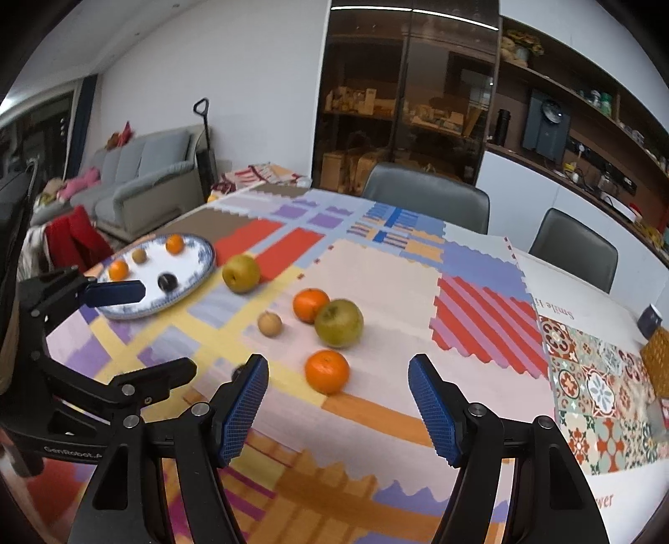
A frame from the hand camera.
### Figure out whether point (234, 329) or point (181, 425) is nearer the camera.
point (181, 425)

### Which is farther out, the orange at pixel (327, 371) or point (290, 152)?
point (290, 152)

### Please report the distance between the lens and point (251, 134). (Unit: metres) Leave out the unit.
1.618

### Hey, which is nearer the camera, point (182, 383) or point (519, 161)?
point (182, 383)

